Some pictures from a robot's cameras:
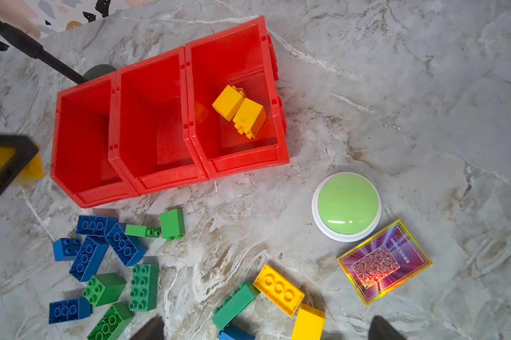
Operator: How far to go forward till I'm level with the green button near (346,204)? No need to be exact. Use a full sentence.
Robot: Only counting the approach direction, the green button near (346,204) is forward of the fingertip plane by 7 in.
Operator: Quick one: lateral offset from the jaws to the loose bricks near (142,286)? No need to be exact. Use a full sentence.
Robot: Laterally, the loose bricks near (142,286) lie away from the gripper tips by 7 in left.
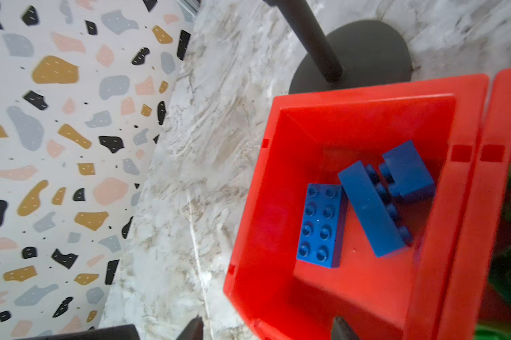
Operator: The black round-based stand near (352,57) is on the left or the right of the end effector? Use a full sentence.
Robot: Aligning the TCP with the black round-based stand near (352,57) requires a shift to the right.
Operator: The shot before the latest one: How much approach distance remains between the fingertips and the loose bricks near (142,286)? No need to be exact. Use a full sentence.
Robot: The approach-axis offset between the TCP and the loose bricks near (142,286) is 8 in.
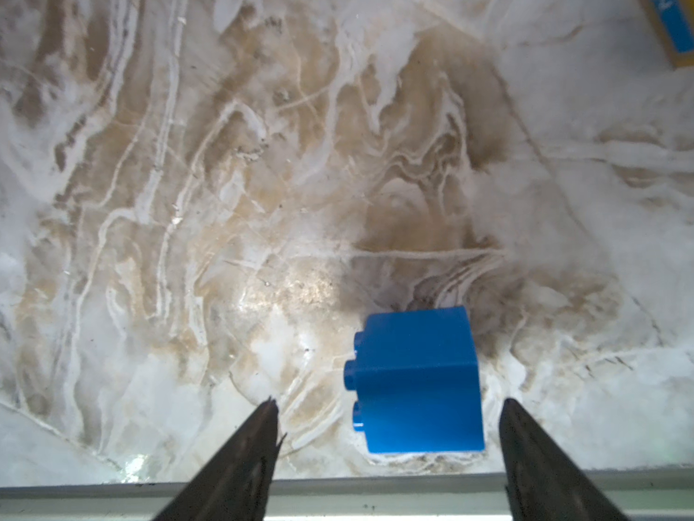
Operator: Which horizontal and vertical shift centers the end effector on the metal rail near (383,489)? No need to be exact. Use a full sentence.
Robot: The sideways and vertical offset from the gripper's axis to the metal rail near (383,489) is 0 in left and 3 in down.
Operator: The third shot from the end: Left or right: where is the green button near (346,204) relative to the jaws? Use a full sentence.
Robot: The lateral correction needed for the green button near (346,204) is to the right.
